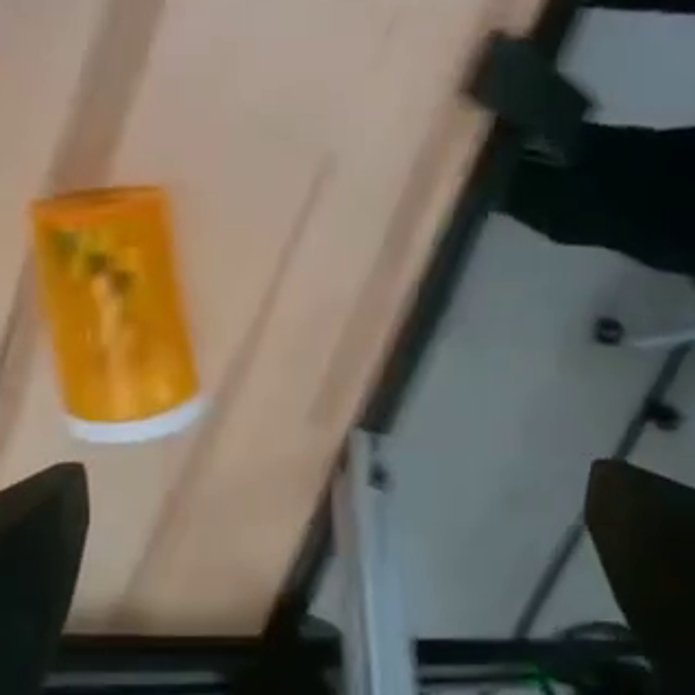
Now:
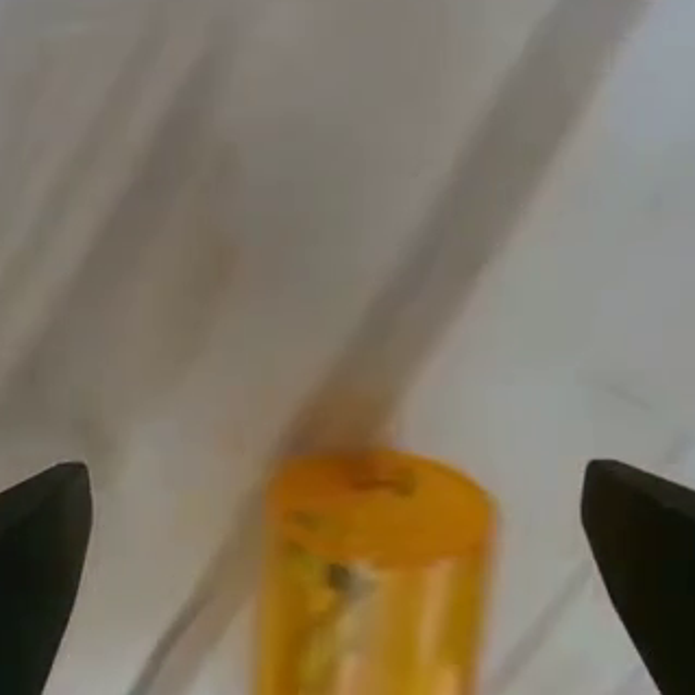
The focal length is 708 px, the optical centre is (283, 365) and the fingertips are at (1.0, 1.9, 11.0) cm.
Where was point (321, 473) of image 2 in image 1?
[65, 204]
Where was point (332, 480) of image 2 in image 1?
[79, 206]
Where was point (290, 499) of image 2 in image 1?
[44, 218]
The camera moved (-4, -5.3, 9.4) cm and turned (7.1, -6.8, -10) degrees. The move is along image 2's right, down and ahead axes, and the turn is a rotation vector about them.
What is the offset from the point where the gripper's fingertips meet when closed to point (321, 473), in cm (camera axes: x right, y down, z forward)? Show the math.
Same point in image 1: (65, 204)
Lens distortion: small
With the camera's turn undone = (65, 204) rotated by (-7.1, 6.8, 10) degrees = (180, 271)
Shift in y = 271 − 473 = -202 px
Pixels from centre = 271 − 365 = -94 px
Depth = (focal length × move down − pixels from centre × move ahead) / shift = (708 × (-5.3) − (-94) × 9.4) / (-202) = (-3752.4 − (-883.6)) / (-202) = -2868.8 / (-202) = 14.2 cm
Right of the camera = (x − centre x) × depth / focal length = (321 − 283) × 14.2 / 708 = 0.8 cm
Down from the camera = (y − centre y) × depth / focal length = (473 − 365) × 14.2 / 708 = 2.2 cm
Offset = (right, down, depth) − fingertips = (0.8, 2.2, 14.2) − (1.0, 1.9, 11.0) = (-0.2, 0.3, 3.2) cm
Is that point where the fingertips would close? no
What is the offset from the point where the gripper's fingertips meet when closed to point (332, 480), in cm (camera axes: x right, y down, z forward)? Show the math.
Same point in image 1: (79, 206)
Lens distortion: small
With the camera's turn undone = (79, 206) rotated by (-7.1, 6.8, 10) degrees = (192, 274)
Shift in y = 274 − 480 = -206 px
Pixels from centre = 274 − 365 = -91 px
Depth = (focal length × move down − pixels from centre × move ahead) / shift = (708 × (-5.3) − (-91) × 9.4) / (-206) = (-3752.4 − (-855.4)) / (-206) = -2897 / (-206) = 14.1 cm
Right of the camera = (x − centre x) × depth / focal length = (332 − 283) × 14.1 / 708 = 1.0 cm
Down from the camera = (y − centre y) × depth / focal length = (480 − 365) × 14.1 / 708 = 2.3 cm
Offset = (right, down, depth) − fingertips = (1.0, 2.3, 14.1) − (1.0, 1.9, 11.0) = (0.0, 0.4, 3.1) cm
Is that point where the fingertips would close? no
